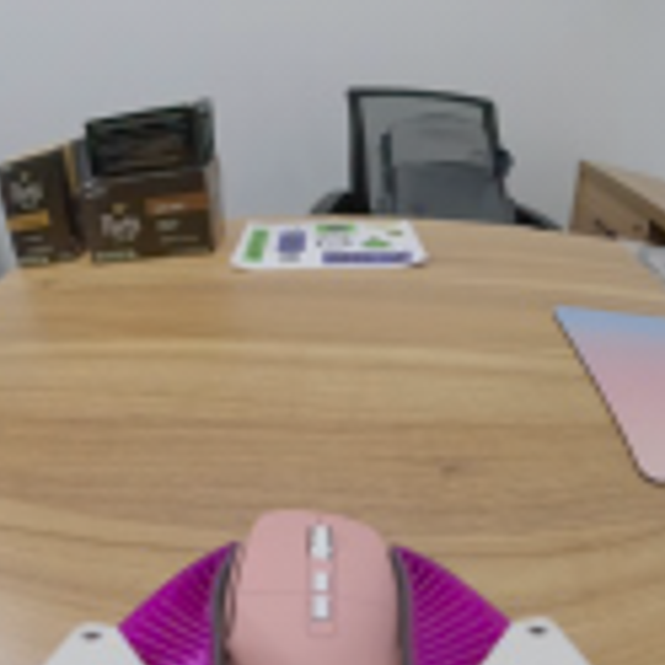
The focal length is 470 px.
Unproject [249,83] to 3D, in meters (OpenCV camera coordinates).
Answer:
(-0.277, -0.886, 1.470)

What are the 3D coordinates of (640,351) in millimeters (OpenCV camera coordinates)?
(271, 10, 346)

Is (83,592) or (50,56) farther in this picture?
(50,56)

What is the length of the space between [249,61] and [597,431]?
1.61 metres

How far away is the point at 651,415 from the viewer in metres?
0.28

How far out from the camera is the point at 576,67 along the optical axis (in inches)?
53.83

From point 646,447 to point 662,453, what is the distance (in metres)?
0.01

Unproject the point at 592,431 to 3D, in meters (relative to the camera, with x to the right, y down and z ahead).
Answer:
(0.172, 0.061, 0.269)

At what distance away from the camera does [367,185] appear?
1217 millimetres

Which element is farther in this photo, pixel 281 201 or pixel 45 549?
pixel 281 201

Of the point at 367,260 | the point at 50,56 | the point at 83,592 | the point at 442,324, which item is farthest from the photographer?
the point at 50,56

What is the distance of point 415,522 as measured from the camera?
0.715ft

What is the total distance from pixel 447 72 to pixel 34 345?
157.6cm

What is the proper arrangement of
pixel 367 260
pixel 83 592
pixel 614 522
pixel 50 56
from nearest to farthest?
pixel 83 592
pixel 614 522
pixel 367 260
pixel 50 56

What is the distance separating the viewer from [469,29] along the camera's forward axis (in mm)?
1344

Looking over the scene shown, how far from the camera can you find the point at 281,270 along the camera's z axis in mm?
464

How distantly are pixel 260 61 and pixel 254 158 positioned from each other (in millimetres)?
365

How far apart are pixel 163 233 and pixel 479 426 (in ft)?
1.25

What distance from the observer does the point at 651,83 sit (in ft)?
4.38

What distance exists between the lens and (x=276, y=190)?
65.73 inches

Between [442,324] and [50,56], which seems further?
[50,56]

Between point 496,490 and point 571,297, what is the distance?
27.5cm

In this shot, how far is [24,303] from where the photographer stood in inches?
16.85
